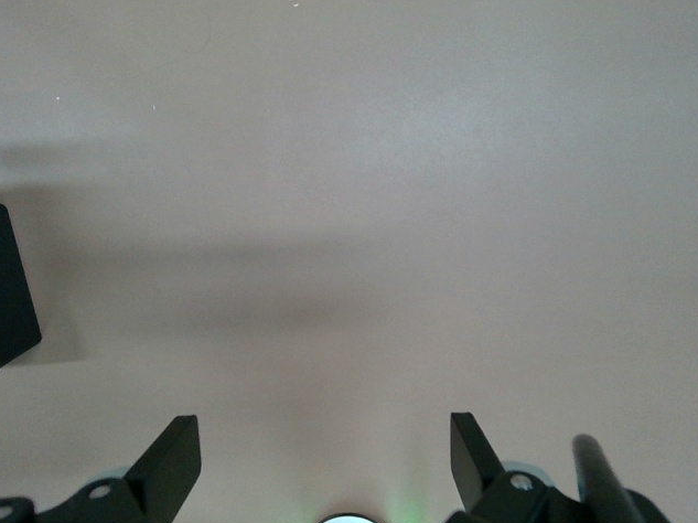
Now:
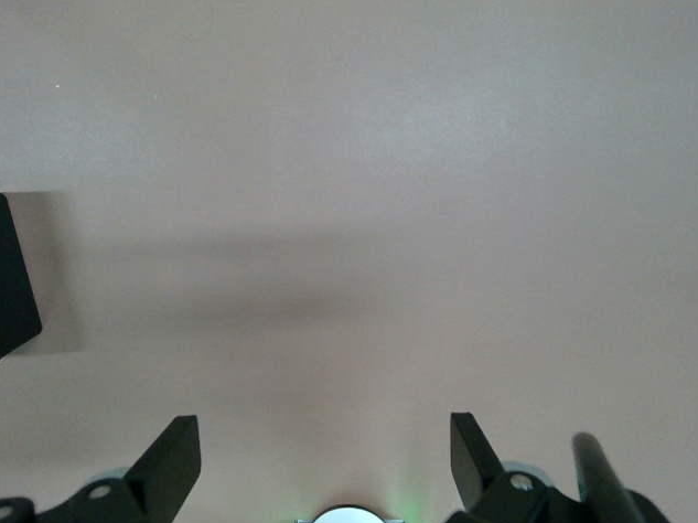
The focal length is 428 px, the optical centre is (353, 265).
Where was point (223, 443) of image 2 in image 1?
[222, 450]
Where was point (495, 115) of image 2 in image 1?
[490, 123]
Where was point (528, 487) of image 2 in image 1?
on the gripper
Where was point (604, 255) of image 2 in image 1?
[600, 260]
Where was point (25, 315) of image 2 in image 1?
[25, 323]
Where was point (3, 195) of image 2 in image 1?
[3, 205]
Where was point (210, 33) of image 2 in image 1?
[208, 44]
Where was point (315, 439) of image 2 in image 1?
[315, 446]
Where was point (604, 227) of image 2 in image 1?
[600, 233]
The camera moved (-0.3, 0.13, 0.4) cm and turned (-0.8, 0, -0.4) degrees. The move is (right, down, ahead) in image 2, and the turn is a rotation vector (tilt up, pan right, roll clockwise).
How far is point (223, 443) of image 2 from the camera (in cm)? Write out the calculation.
Match in image 1: (222, 450)
Lens distortion: small
Corrected for the turn = (222, 450) rotated by (0.8, 0, 0.4) degrees = (222, 442)
Disparity in x = 222 - 223 = -1 px, too small to triangulate
Depth by eye ≈ 71.0 cm
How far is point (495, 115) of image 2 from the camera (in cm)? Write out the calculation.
Match in image 1: (490, 123)
Lens distortion: small
Corrected for the turn = (490, 123) rotated by (0.8, 0, 0.4) degrees = (492, 117)
Disparity in x = 492 - 495 = -3 px, too small to triangulate
Depth by eye ≈ 58.3 cm
